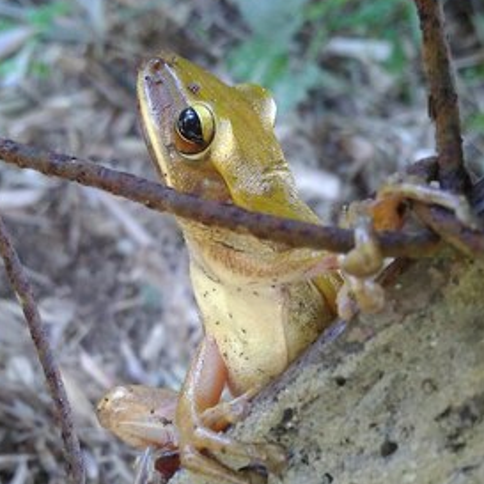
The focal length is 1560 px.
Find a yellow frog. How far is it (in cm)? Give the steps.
Pixel: (226, 270)
Edge pixels: (222, 82), (226, 479)
Apparent span = √((226 - 222)² + (479 - 82)²) = 397 px
Real span ≈ 6.0 cm
Distance from the camera = focal length · real span / apparent span = 1560 · 6.0 / 397 = 23.6 cm
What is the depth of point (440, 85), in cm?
16.3
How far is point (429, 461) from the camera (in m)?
0.176
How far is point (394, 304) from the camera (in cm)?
17.5
